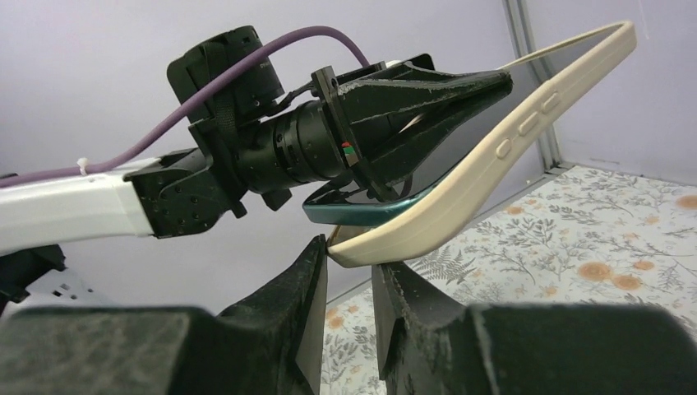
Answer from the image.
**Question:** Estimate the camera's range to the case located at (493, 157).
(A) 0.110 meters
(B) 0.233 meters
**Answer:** A

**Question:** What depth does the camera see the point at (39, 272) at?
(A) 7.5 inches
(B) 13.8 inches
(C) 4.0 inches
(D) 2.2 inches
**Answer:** B

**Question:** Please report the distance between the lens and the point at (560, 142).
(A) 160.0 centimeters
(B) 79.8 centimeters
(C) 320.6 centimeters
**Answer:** B

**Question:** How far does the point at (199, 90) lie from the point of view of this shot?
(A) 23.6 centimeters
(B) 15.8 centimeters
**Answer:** A

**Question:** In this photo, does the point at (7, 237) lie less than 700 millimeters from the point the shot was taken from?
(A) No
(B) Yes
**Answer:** B

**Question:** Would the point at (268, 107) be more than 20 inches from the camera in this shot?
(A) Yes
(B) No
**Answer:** B

